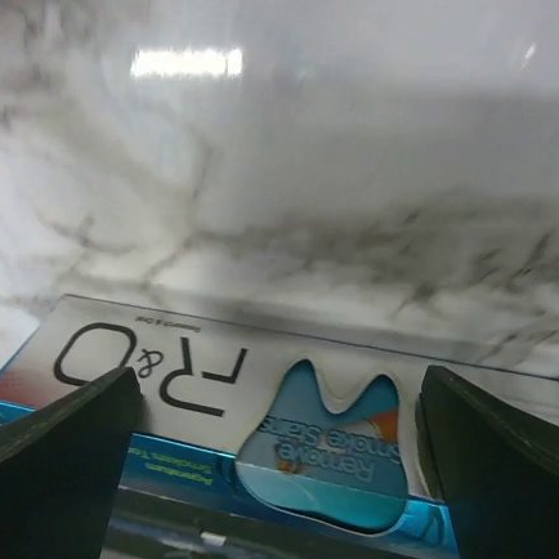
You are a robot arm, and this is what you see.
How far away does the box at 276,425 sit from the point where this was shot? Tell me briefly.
The box is at a depth of 145 mm.
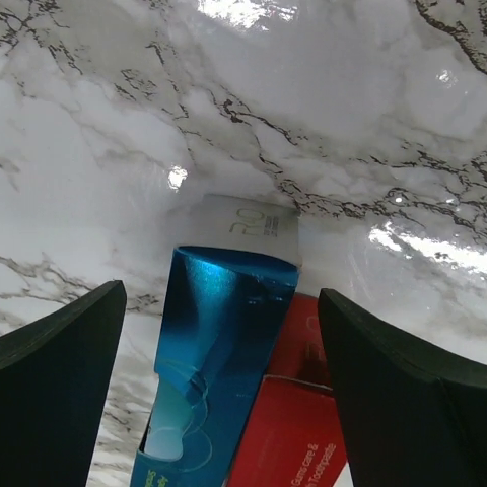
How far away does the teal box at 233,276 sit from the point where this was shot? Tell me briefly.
The teal box is at a depth of 120 mm.
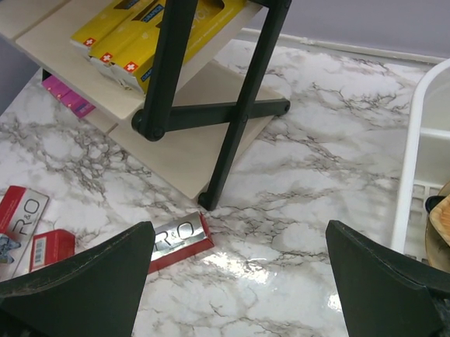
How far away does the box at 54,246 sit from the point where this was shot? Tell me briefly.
The box at 54,246 is at a depth of 471 mm.
